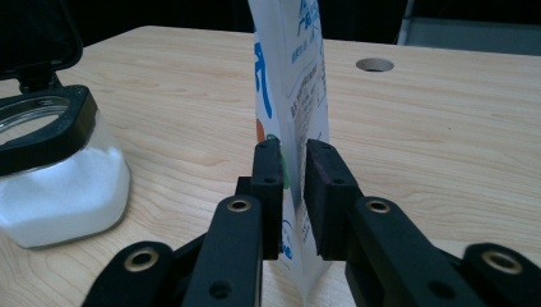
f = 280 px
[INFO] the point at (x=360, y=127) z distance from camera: 0.266 m
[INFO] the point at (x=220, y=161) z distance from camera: 0.243 m
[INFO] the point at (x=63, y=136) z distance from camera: 0.146 m
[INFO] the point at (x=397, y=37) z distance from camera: 1.501 m
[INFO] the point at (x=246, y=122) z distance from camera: 0.289 m
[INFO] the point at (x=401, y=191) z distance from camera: 0.200 m
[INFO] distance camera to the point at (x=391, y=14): 1.464 m
